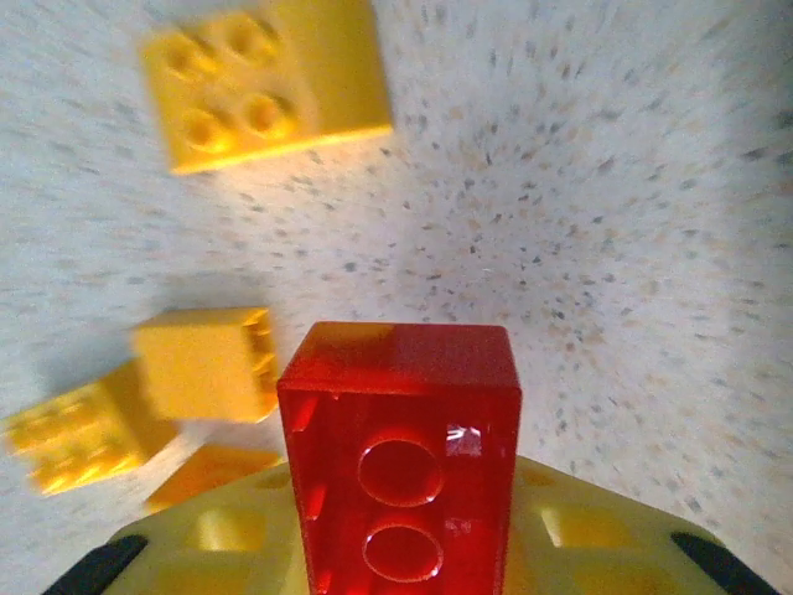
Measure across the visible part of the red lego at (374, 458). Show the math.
True size ≈ 3.1 cm
Opposite edges: (289, 458), (514, 458)
Size in the image = 514 − 289 = 225 px
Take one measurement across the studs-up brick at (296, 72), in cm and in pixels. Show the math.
True size ≈ 5.5 cm
Opposite edges: (155, 102), (378, 56)
Size in the image = √((378 − 155)² + (102 − 56)²) = 228 px
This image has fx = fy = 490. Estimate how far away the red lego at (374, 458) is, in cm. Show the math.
Distance from the camera = focal length × true size ÷ size in the image = 490 × 3.1 ÷ 225 = 6.8 cm
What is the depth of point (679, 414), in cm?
13.3
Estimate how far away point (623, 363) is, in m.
0.132
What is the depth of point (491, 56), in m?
0.116
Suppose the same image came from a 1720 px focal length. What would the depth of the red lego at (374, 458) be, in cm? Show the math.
Distance from the camera = focal length × true size ÷ size in the image = 1720 × 3.1 ÷ 225 = 23.7 cm
